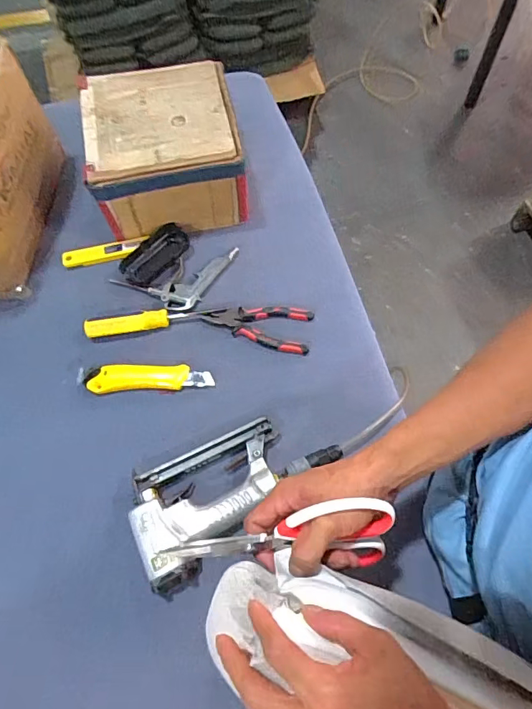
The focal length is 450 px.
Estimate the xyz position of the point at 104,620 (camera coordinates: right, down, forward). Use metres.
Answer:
(-0.184, 0.304, 0.511)

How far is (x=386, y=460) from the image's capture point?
0.367 m

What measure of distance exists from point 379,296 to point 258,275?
35.42 inches

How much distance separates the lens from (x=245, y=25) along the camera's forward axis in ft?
5.307

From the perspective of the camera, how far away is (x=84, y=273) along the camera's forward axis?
2.212 feet

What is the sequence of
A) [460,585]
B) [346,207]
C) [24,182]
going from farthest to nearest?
[346,207], [24,182], [460,585]

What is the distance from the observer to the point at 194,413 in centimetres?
58.0

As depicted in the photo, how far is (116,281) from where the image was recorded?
2.165 feet

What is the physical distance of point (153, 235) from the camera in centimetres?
67.4

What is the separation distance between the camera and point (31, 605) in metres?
0.514

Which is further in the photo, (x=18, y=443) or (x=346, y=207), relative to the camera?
(x=346, y=207)

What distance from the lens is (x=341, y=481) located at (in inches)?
14.19

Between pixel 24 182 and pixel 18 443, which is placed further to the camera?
pixel 24 182

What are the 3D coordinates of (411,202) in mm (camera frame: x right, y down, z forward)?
(600, -626, 1850)

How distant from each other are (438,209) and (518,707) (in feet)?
5.610

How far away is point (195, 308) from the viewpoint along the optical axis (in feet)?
2.096

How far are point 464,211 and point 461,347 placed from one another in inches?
22.24

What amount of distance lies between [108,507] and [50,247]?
0.401 meters

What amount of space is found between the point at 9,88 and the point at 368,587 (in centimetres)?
72.6

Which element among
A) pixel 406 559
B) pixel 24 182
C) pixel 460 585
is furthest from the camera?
pixel 24 182

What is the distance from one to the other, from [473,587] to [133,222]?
2.007 feet

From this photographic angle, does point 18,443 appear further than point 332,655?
Yes

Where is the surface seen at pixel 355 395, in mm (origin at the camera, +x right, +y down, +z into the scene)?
(120, 55, 600)
